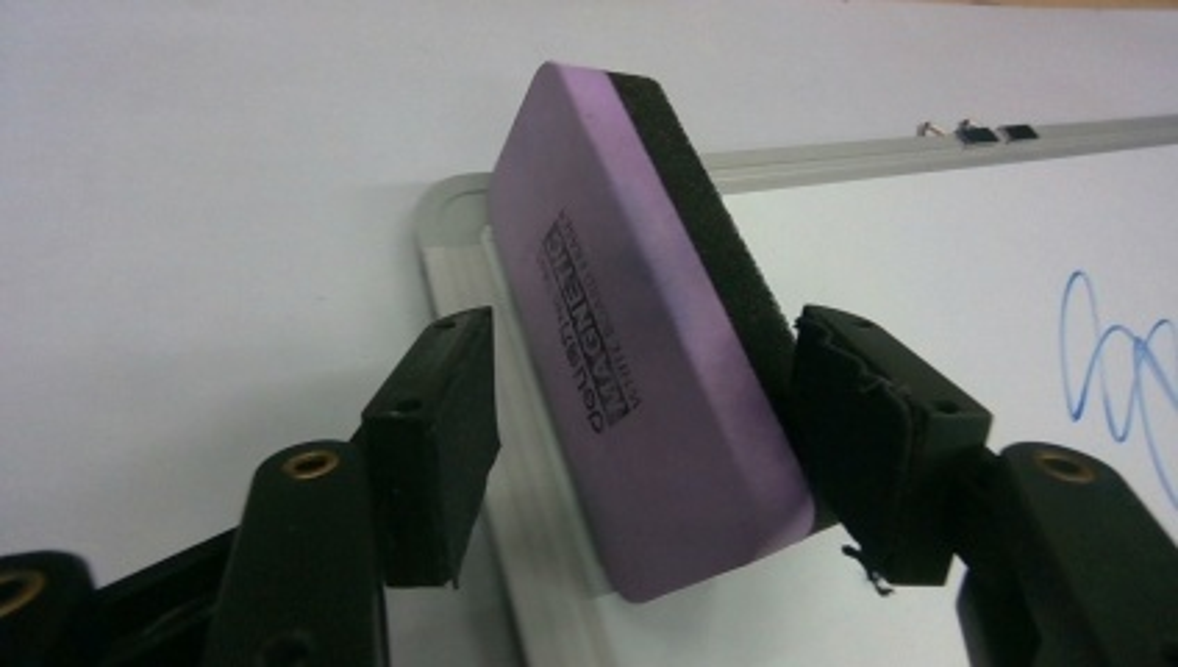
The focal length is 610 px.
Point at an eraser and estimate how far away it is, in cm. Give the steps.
Position in the image: (640, 320)
Endpoints: (568, 68), (735, 569)
Apparent span = √((735 − 568)² + (569 − 68)²) = 528 px
Real span ≈ 10.6 cm
Depth = focal length × real span ÷ apparent span = 610 × 10.6 ÷ 528 = 12.2 cm
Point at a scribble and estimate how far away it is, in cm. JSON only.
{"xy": [1109, 362], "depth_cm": 20.0}
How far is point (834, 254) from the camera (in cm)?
19.7
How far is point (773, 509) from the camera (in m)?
0.09
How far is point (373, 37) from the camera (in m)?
0.22
